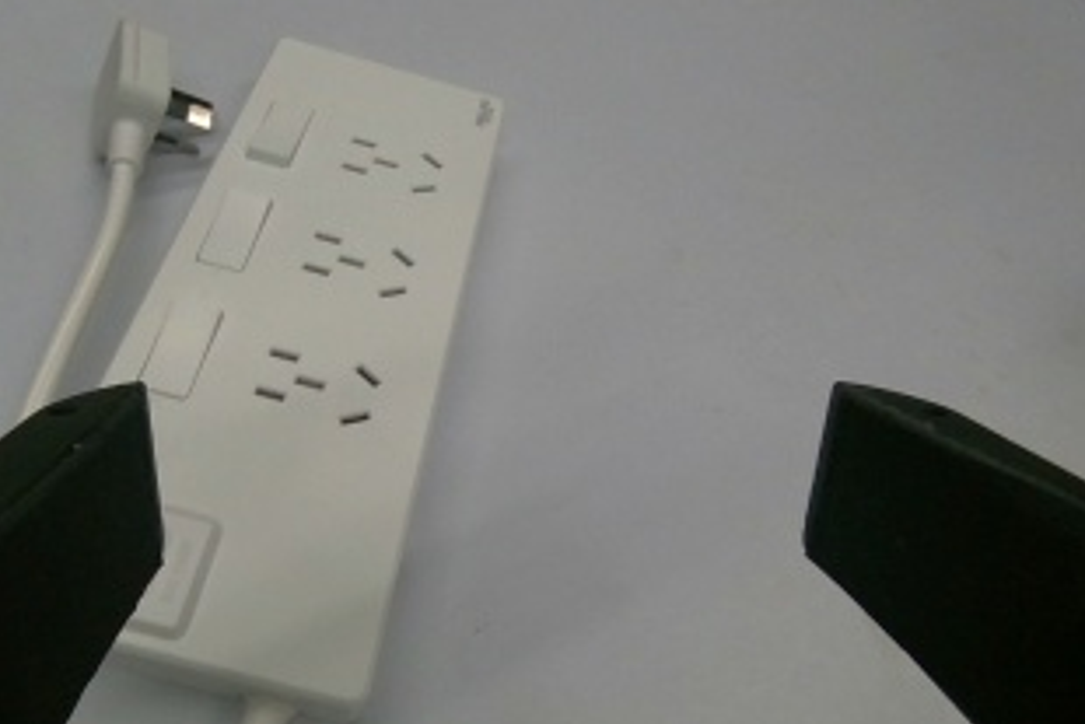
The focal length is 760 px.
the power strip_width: 84mm
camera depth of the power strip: 210mm
